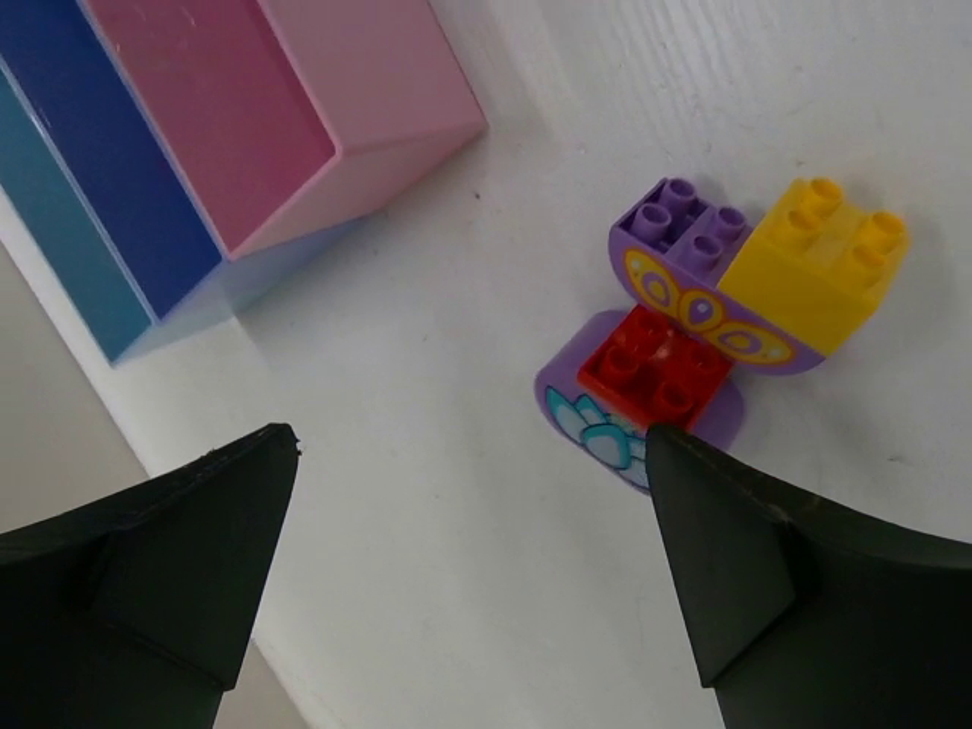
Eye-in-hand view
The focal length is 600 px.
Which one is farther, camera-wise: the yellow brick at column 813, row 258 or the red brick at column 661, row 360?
The red brick
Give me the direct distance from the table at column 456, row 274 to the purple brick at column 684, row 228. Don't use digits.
Four inches
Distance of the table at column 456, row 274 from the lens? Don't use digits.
Ten inches
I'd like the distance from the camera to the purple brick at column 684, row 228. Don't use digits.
Seven inches
